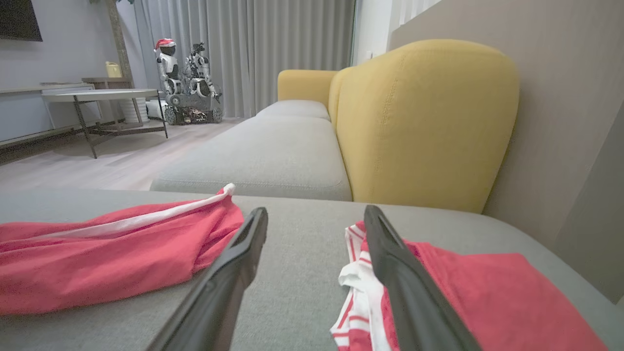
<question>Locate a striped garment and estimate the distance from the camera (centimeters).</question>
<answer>(112, 263), 23.4 cm</answer>
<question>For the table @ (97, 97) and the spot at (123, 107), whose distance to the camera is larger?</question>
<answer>the spot at (123, 107)</answer>
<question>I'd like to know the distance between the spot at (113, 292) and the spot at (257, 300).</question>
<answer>13.6 cm</answer>
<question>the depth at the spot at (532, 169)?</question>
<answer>47.9 cm</answer>
